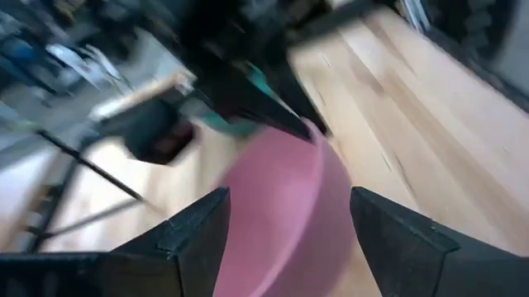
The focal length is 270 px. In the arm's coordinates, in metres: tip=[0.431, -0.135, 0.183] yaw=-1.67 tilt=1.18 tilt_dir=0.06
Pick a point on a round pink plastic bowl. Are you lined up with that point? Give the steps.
Round pink plastic bowl: pixel (273, 181)
Where the gripper would land if lowered vertically: (305, 222)
Offset right in the image ~ -0.034 m
Offset up in the image ~ 0.074 m
Image right, in the arm's axes = (cos(yaw), sin(yaw)) = (cos(-1.67), sin(-1.67)) = (-0.099, -0.995)
Image up, in the arm's axes = (-sin(yaw), cos(yaw)) = (0.995, -0.099)
Move = offset right * image right + offset up * image up = -0.034 * (-0.099, -0.995) + 0.074 * (0.995, -0.099) = (0.077, 0.027) m
Target = tip + move = (0.431, -0.135) + (0.077, 0.027) = (0.508, -0.108) m
Length of the move = sqrt(0.077**2 + 0.027**2) = 0.082 m
Lined up (within 0.02 m)? 0.082 >= 0.02, so no
